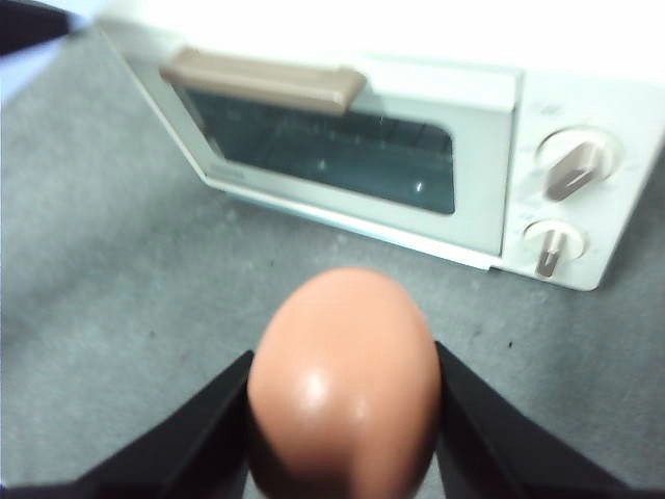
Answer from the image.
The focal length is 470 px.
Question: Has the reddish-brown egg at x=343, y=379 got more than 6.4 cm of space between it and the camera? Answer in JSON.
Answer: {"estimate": true}

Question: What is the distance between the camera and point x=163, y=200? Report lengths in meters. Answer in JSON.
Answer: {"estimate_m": 0.518}

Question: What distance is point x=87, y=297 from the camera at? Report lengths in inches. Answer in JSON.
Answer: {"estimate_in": 18.2}

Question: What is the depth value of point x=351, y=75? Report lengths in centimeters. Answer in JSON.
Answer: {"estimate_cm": 25.3}

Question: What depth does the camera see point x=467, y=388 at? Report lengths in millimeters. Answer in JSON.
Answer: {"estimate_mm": 95}

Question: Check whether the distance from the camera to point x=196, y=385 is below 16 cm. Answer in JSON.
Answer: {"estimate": false}

